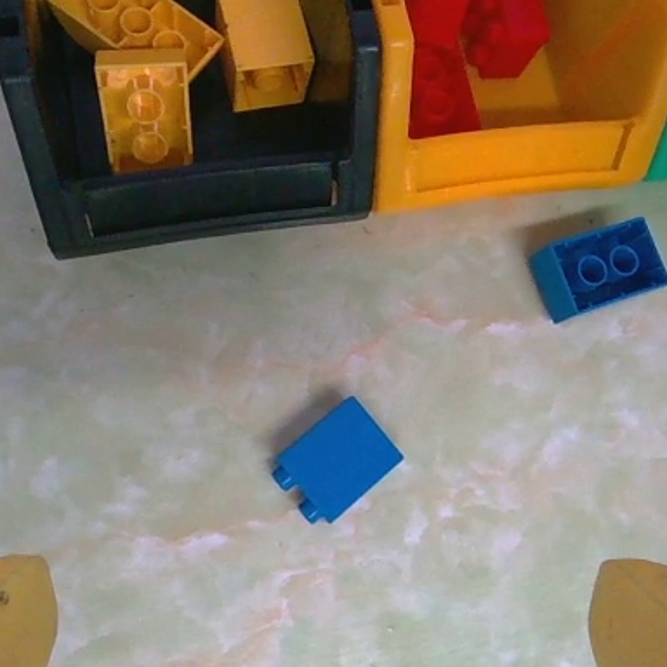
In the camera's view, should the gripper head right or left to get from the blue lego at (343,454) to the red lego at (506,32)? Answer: Right.
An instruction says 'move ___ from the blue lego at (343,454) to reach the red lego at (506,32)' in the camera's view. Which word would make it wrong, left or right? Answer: Left.
